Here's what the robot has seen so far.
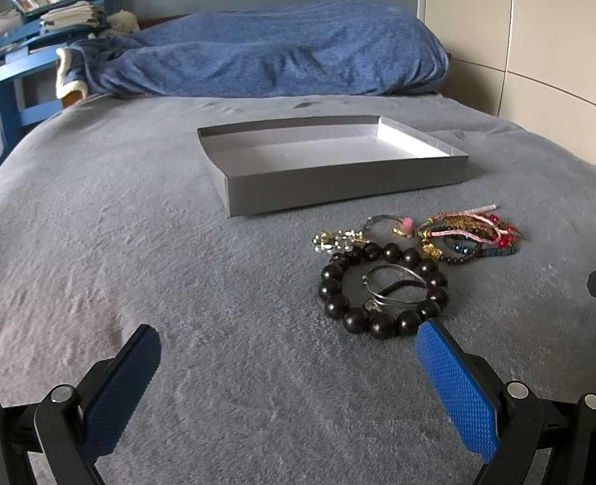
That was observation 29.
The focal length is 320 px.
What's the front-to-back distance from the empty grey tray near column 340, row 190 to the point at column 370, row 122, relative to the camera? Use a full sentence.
Measured from the camera, the point at column 370, row 122 sits behind the empty grey tray near column 340, row 190 by 7.4 in.
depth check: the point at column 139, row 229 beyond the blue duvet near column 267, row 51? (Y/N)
N
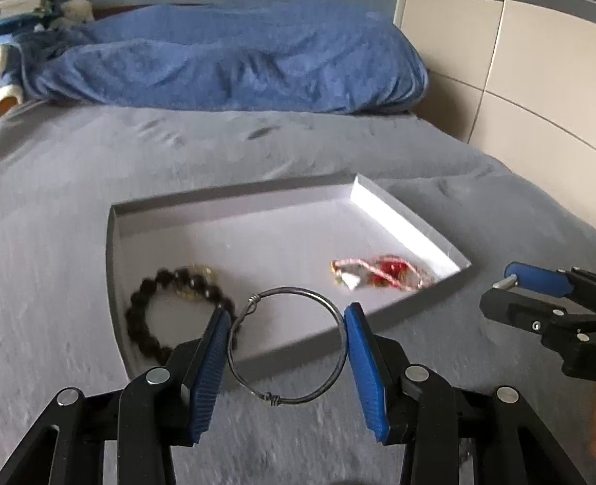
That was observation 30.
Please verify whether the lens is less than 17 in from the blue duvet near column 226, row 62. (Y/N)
N
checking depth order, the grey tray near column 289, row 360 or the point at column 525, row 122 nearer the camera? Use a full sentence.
In the depth comparison of the grey tray near column 289, row 360 and the point at column 525, row 122, the closer one is the grey tray near column 289, row 360.
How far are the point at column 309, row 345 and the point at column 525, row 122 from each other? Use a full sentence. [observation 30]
distance from the point at column 309, row 345 to the point at column 525, row 122 is roughly 56.0 in
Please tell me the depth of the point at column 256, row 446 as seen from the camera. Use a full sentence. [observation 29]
The camera depth at the point at column 256, row 446 is 4.5 in.
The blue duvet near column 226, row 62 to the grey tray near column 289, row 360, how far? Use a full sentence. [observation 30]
The distance from the blue duvet near column 226, row 62 to the grey tray near column 289, row 360 is 33.2 in.
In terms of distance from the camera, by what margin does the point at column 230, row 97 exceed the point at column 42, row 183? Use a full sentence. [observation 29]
The additional distance from the camera to the point at column 230, row 97, beyond the point at column 42, row 183, is 22.3 in.
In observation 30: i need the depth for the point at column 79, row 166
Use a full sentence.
The camera depth at the point at column 79, row 166 is 15.2 in.
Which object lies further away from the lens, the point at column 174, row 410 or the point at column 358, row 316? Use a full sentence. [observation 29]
Comparing the point at column 358, row 316 and the point at column 174, row 410, the more distant object is the point at column 358, row 316.
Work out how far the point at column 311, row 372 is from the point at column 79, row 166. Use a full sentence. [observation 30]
The estimated distance from the point at column 79, row 166 to the point at column 311, row 372 is 17.1 in.
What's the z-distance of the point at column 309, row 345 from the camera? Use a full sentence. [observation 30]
Relative to the camera, the point at column 309, row 345 sits at a depth of 7.3 in.
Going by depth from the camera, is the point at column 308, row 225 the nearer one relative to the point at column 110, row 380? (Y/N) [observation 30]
N
